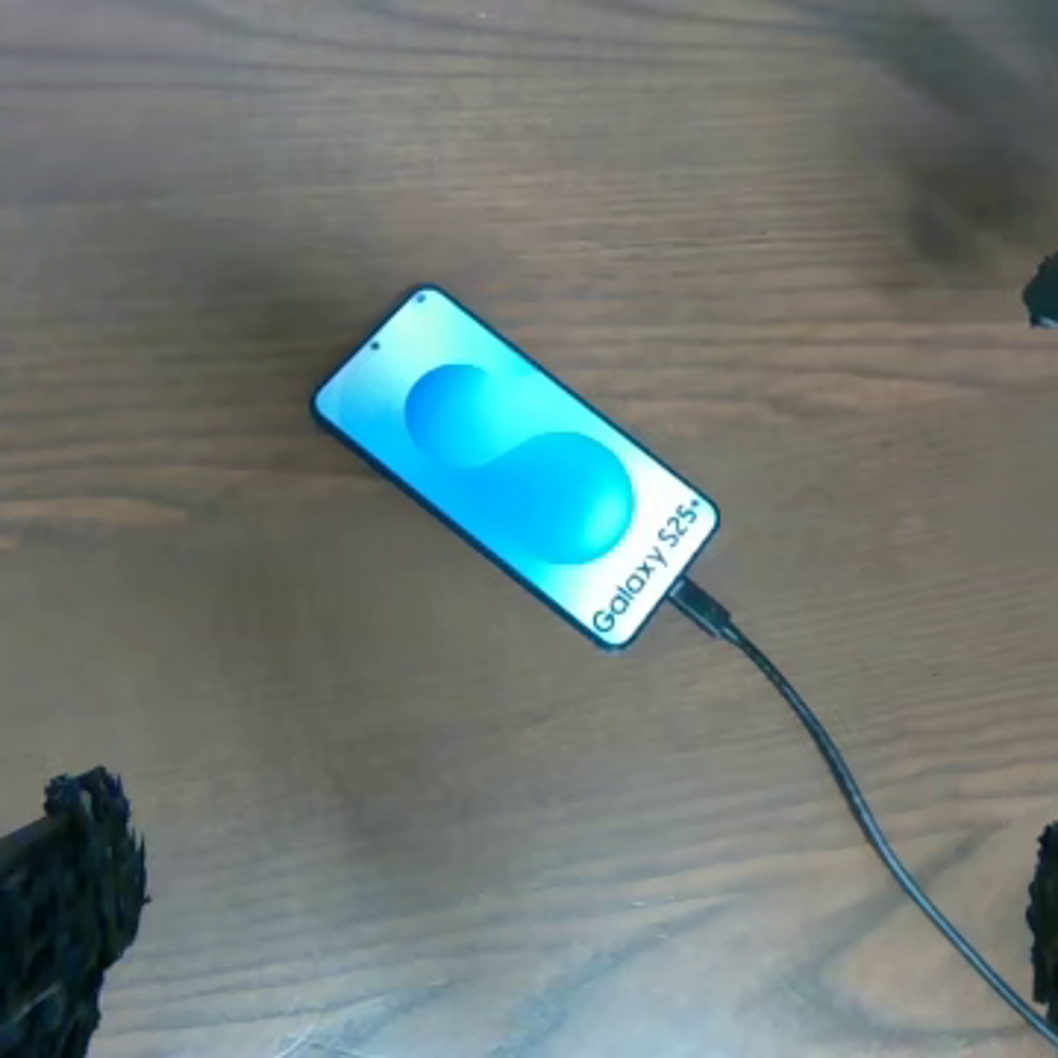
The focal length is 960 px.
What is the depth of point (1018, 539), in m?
0.41
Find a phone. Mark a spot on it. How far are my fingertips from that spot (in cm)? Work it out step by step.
Where the fingertips would meet: at (577, 867), depth ≈ 9.5 cm
Phone: at (589, 518), depth ≈ 37.2 cm
Ahead = object depth - fingertip depth = 37.2 - 9.5 = 27.7 cm
Right of the fingertips ≈ 0.2 cm
Down from the fingertips ≈ -3.8 cm
Distance = √(ahead² + right² + down²) = √(27.7² + 0.2² + (-3.8)²) = 28.0 cm
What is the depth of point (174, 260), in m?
0.39
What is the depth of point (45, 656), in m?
0.33
